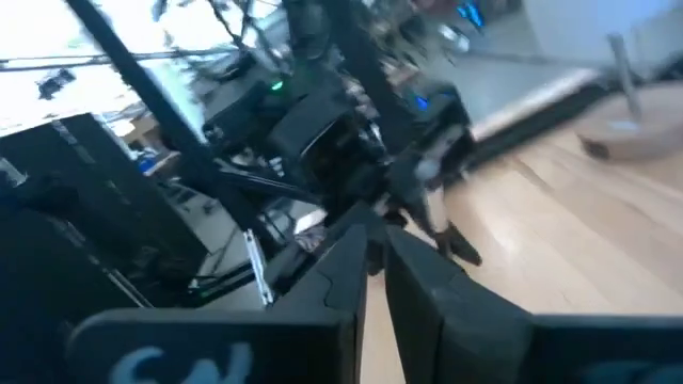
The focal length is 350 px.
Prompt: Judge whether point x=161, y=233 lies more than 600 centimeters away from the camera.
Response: no

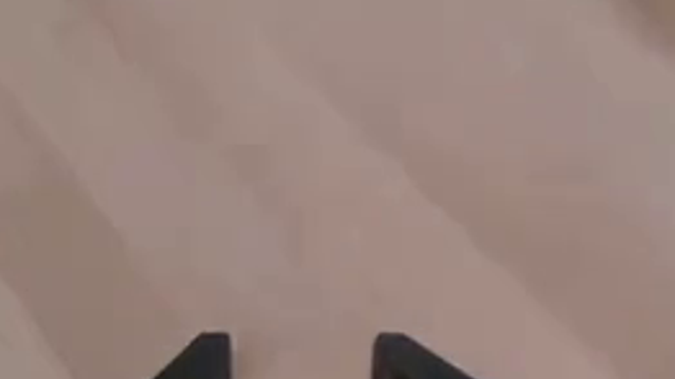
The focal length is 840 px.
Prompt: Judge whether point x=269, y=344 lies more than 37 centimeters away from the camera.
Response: no

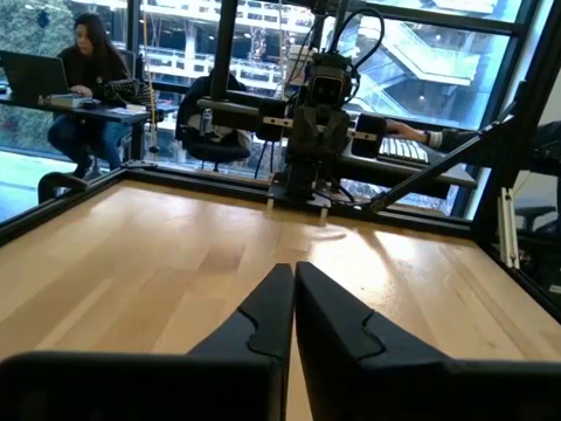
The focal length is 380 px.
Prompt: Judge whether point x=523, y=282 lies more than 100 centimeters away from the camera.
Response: no

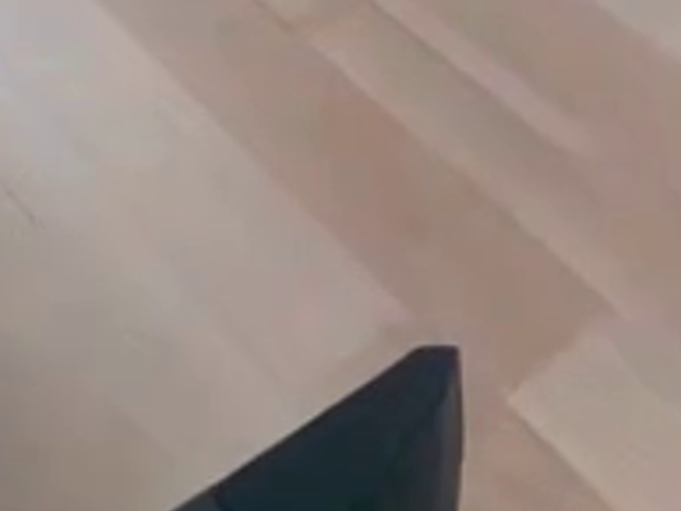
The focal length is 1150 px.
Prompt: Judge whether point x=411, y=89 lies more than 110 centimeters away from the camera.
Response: no

